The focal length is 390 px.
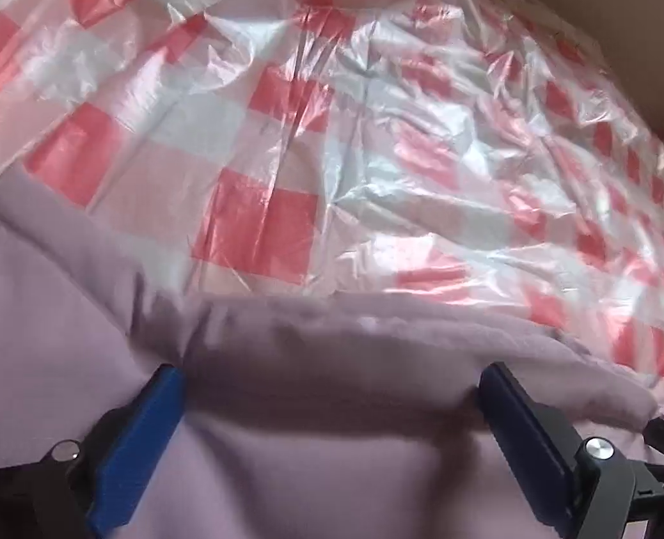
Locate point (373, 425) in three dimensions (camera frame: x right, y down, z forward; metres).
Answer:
(0.013, 0.049, 0.117)

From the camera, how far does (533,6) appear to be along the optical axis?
0.61 meters

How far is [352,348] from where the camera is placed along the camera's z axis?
0.387 feet

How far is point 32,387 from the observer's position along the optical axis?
87 millimetres

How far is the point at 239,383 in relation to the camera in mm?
117

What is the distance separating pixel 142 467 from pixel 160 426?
0.049ft

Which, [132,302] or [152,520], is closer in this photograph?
[152,520]

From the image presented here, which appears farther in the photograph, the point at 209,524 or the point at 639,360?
the point at 639,360

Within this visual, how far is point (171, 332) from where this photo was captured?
0.12 metres

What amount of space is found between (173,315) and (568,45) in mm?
845

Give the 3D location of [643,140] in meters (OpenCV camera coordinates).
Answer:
(0.572, -0.232, 0.533)

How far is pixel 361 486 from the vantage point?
0.11 metres

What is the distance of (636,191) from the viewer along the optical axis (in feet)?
1.48

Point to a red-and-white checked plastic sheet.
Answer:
(266, 104)

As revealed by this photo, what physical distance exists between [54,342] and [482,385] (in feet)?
0.43

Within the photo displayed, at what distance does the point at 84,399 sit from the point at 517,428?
11.8 centimetres

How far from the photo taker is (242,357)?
4.60 inches

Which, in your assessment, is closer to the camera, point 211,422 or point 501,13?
point 211,422
